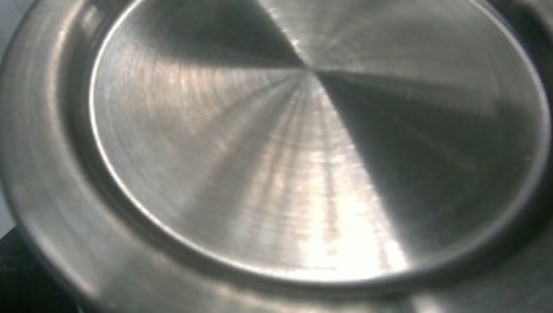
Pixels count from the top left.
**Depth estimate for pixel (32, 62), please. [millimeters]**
It's roughly 76 millimeters from the lens.

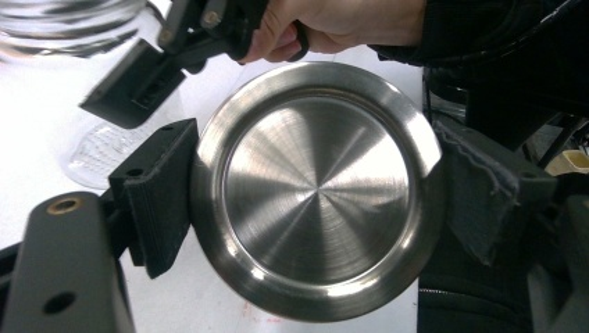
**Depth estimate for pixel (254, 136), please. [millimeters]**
It's roughly 92 millimeters from the lens.

